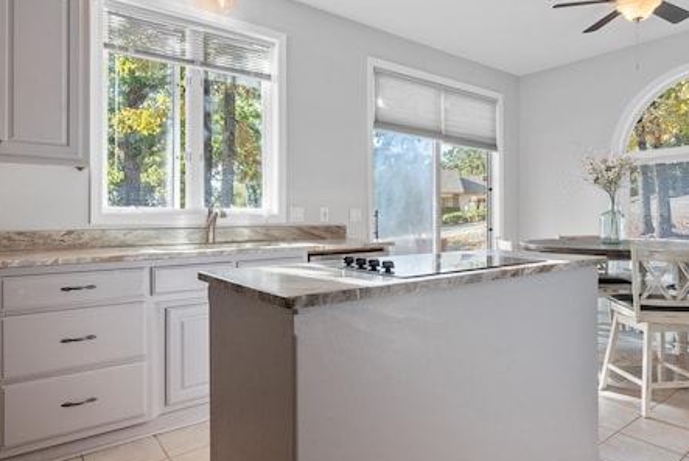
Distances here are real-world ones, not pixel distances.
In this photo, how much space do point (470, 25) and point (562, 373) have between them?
119 inches

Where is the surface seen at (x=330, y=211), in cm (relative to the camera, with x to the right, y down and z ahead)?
(-9, -15, 372)

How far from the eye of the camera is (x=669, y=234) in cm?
394

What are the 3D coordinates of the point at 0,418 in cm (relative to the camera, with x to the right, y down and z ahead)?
(-141, 78, 216)

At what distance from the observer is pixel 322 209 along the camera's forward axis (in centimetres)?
368

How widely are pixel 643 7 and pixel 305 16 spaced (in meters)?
2.28

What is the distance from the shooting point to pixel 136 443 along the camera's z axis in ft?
8.09

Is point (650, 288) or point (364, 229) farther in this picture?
point (364, 229)

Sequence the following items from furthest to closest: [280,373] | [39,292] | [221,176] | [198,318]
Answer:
1. [221,176]
2. [198,318]
3. [39,292]
4. [280,373]

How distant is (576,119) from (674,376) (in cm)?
262

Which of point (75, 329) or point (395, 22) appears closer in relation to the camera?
point (75, 329)

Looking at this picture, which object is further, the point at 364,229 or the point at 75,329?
the point at 364,229

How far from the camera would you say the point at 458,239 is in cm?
471

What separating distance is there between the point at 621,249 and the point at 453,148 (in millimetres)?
2253

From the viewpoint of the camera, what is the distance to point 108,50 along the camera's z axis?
2.88 metres

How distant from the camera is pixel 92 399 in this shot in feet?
7.69

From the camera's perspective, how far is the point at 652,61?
396 cm

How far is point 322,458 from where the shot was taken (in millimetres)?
1188

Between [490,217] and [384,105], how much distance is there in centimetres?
180

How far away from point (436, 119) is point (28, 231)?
3.21 m

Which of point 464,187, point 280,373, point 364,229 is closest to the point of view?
point 280,373

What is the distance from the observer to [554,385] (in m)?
1.80

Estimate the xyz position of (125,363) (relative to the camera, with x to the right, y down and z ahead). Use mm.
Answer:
(-1030, 633, 2419)
